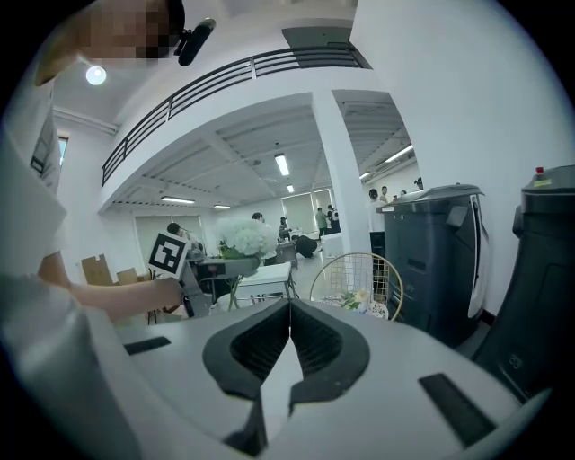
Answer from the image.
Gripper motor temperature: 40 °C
Check the photo: how much farther is pixel (301, 246) than pixel (346, 120), in feet?
6.9
Which is the more faraway one, the flowers @ (249, 237) or pixel (267, 176)?
pixel (267, 176)
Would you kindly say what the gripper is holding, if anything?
Nothing
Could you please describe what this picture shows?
A fisheye view past a black gripper shows a large white room with a railed balcony, large dark bins on the right, a person's arm on the left by a black-and-white square marker, and several people in the background.
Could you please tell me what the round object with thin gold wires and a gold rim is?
A wire chair or basket
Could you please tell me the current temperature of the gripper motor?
The gripper motor temperature is 40 °C.
